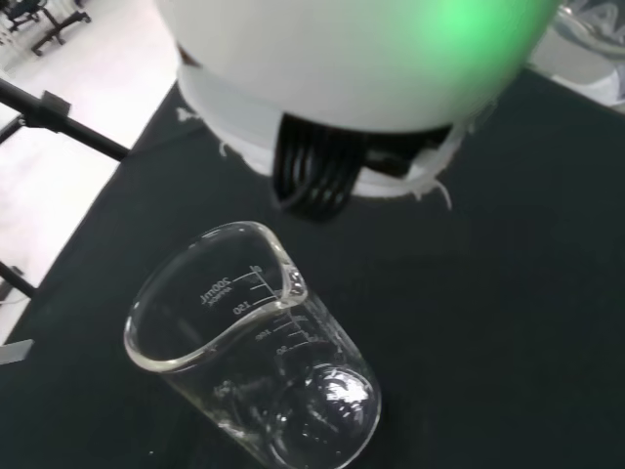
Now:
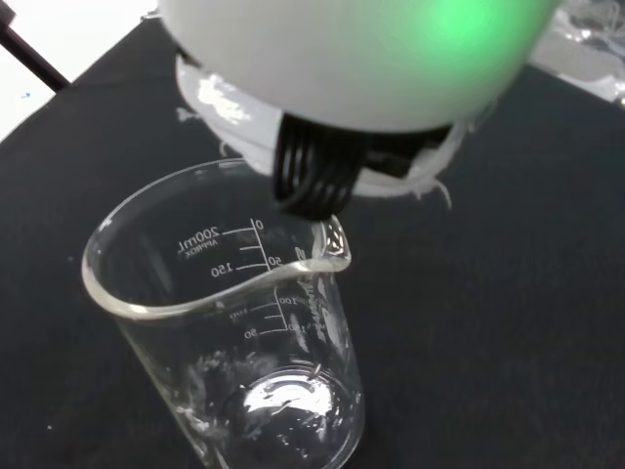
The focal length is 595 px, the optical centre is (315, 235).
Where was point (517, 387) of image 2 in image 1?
[504, 352]
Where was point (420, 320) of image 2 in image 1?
[424, 308]
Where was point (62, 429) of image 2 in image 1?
[164, 451]
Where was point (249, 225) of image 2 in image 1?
[250, 270]
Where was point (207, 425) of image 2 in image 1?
[243, 433]
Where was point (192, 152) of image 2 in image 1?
[232, 194]
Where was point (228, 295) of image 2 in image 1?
[216, 343]
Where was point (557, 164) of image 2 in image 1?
[537, 133]
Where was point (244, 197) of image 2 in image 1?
[237, 253]
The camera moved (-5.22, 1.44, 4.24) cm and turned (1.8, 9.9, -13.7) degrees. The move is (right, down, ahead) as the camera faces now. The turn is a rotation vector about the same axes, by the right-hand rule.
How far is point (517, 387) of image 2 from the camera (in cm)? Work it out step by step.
Same point in image 1: (504, 352)
Lens distortion: small
Without the rotation = (504, 352) rotated by (-1.8, -9.9, 13.7) degrees = (364, 395)
Shift in x = 364 - 517 = -153 px
Pixels from centre = 364 - 315 = 49 px
Depth = (focal length * move right - pixels from centre * move ahead) / shift = (595 * (-5.22) - 49 * 4.24) / (-153) = (-3105.9 - 207.76) / (-153) = -3313.66 / (-153) = 21.7 cm
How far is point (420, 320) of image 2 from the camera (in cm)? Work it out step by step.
Same point in image 1: (424, 308)
Lens distortion: small
Without the rotation = (424, 308) rotated by (-1.8, -9.9, 13.7) degrees = (299, 337)
Shift in x = 299 - 420 = -121 px
Pixels from centre = 299 - 315 = -16 px
Depth = (focal length * move right - pixels from centre * move ahead) / shift = (595 * (-5.22) - (-16) * 4.24) / (-121) = (-3105.9 - (-67.84)) / (-121) = -3038.06 / (-121) = 25.1 cm
